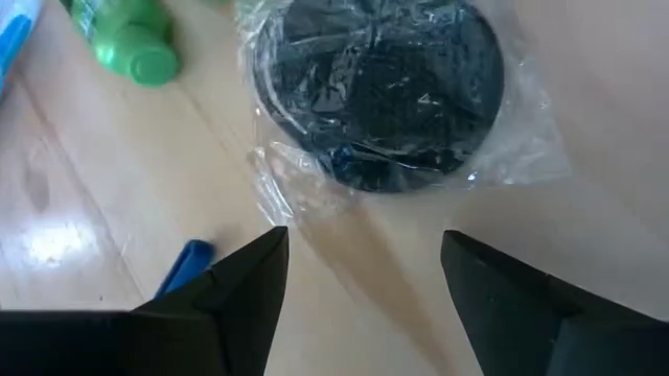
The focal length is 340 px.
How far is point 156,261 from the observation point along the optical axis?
5.61 inches

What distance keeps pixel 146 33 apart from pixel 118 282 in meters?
0.109

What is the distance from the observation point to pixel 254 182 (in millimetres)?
127

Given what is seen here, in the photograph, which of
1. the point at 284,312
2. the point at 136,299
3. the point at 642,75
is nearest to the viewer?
the point at 642,75

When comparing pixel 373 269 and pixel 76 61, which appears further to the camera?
pixel 76 61

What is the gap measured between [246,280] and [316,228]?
1.95 inches

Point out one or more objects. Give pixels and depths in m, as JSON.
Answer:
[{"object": "black round pouch", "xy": [382, 89], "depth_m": 0.106}]

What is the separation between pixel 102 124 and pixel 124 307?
0.087 m

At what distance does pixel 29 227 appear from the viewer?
17.7 cm

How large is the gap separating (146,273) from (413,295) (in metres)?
0.112

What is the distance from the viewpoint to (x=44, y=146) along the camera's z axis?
0.178 m

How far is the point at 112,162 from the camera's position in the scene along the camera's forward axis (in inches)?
6.20

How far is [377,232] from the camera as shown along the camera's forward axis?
0.358 feet

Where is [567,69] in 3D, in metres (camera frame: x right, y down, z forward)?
(0.064, -0.034, 0.093)

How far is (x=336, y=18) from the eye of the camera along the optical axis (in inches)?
4.41

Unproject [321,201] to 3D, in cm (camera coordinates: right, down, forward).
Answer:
(-0.5, 0.4, 11.7)

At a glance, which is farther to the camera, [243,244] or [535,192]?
[243,244]

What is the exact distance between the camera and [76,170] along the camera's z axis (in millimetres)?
166
